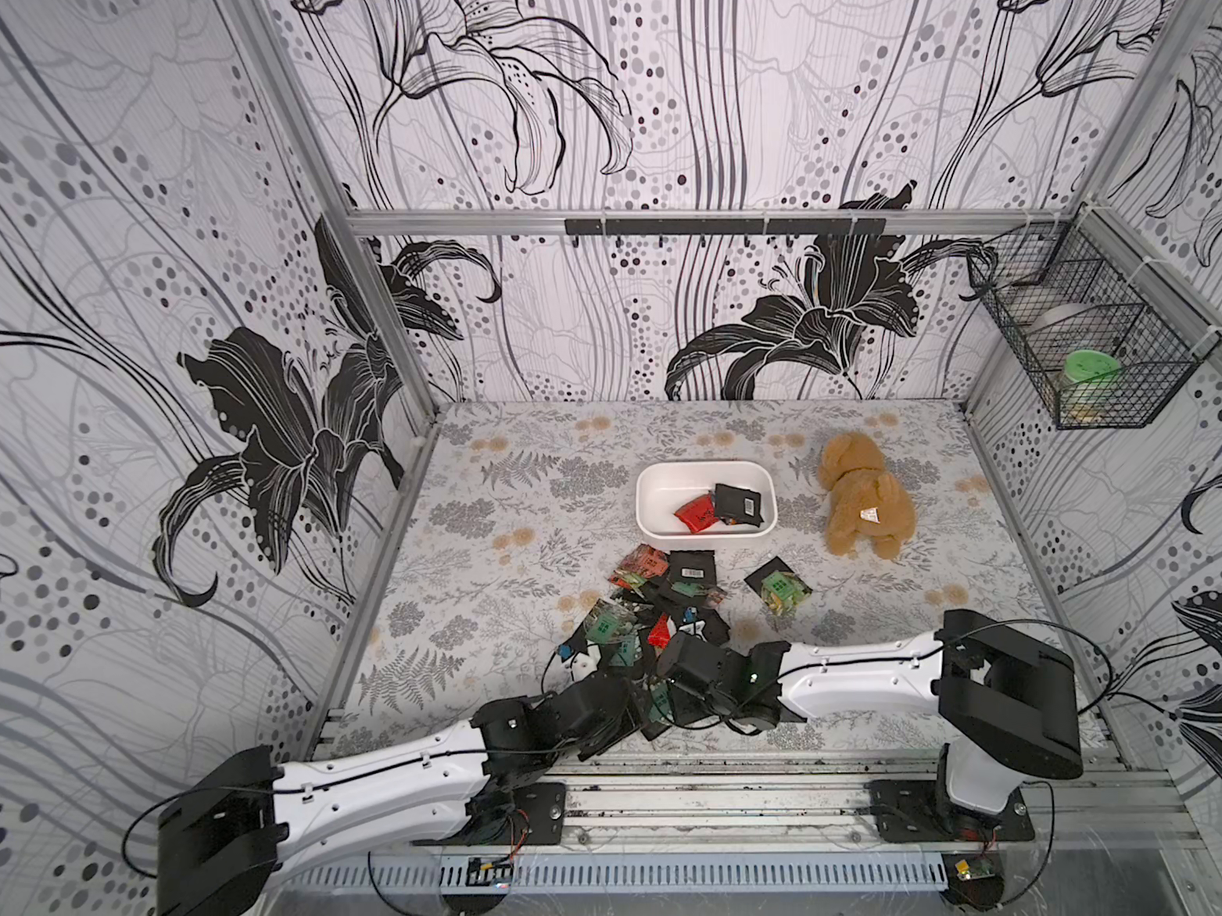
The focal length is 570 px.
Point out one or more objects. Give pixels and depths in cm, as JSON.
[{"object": "white cable duct", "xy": [299, 876], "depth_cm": 71.9}, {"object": "brown teddy bear", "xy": [864, 500], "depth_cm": 91.9}, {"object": "green lid cup", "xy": [1087, 382], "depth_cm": 72.9}, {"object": "black barcode tea bag", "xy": [692, 573], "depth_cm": 95.1}, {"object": "red black tea bag", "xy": [643, 563], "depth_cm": 96.8}, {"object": "black wire basket", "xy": [1104, 342], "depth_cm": 91.3}]
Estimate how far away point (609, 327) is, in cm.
112.8
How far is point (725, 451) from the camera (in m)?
1.156
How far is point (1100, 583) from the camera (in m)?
0.906
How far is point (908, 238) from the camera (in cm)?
99.0
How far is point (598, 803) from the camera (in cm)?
77.1
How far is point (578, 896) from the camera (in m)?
0.701
